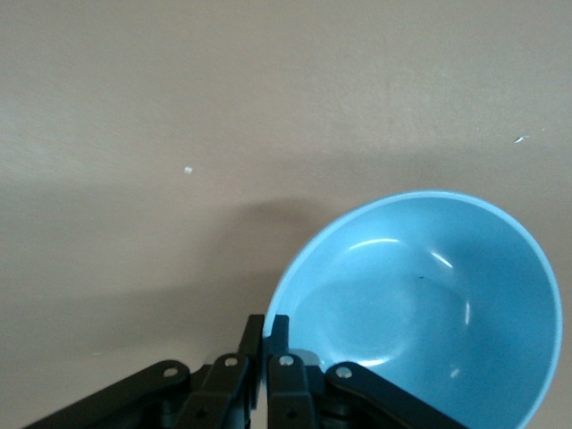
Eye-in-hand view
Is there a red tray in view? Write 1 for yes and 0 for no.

0

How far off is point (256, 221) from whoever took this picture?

22.9 centimeters

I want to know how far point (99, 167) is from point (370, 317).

18.1 centimeters

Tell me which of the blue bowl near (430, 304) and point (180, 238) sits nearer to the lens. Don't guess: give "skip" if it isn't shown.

the blue bowl near (430, 304)

